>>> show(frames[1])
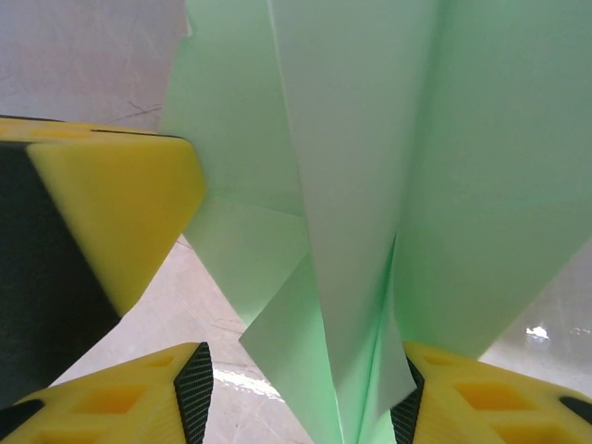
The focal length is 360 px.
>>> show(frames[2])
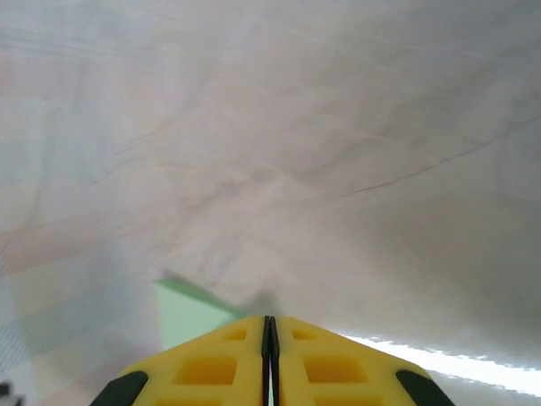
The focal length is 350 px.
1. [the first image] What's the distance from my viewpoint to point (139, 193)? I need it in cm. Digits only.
7.1
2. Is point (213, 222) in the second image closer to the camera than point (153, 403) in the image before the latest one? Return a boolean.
False
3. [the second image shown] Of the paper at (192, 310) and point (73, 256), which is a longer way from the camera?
point (73, 256)
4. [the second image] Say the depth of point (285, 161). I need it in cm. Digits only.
12.3
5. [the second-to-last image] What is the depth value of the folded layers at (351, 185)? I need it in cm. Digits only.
8.2
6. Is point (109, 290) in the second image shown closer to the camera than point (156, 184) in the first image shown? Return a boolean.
False
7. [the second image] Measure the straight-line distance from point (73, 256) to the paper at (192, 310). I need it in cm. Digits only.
13.6
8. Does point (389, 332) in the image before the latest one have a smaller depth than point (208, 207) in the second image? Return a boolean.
True
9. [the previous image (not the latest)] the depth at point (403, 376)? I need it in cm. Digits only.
7.5
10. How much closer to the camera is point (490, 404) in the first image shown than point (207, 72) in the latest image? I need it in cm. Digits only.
6.8
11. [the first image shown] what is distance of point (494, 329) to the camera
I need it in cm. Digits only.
9.9
